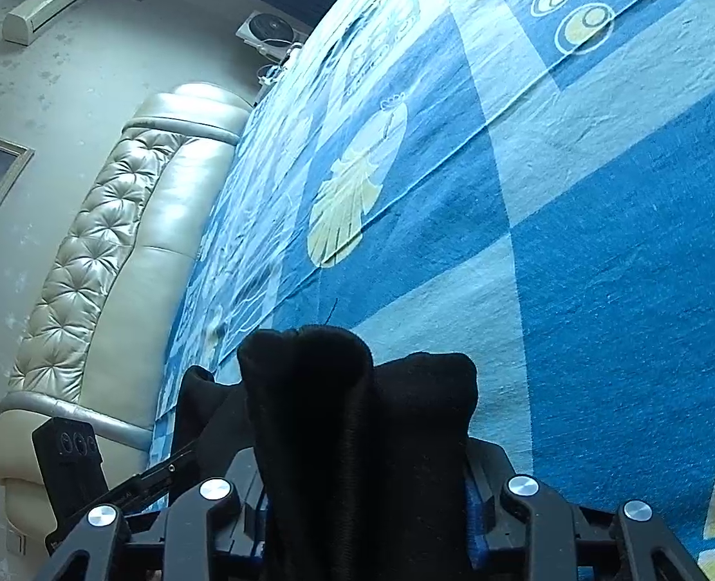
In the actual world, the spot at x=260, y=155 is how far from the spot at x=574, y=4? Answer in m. 0.858
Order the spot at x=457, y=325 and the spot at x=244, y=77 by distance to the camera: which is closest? spot at x=457, y=325
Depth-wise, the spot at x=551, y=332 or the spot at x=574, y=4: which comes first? spot at x=551, y=332
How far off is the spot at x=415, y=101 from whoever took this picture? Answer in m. 0.238
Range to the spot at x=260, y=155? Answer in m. 0.895
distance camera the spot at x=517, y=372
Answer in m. 0.104
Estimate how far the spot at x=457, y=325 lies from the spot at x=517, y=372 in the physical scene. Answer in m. 0.033
